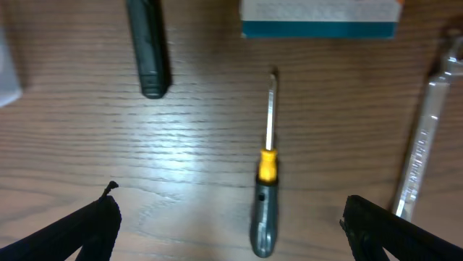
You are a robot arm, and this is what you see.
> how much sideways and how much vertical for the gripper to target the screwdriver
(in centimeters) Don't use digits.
Right by three centimetres / down by six centimetres.
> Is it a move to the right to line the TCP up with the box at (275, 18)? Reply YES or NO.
YES.
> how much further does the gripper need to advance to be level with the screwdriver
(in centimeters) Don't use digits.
Six centimetres.
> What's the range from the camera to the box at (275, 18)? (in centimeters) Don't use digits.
Eleven centimetres.
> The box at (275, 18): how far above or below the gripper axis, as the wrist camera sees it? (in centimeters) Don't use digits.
Up by seven centimetres.
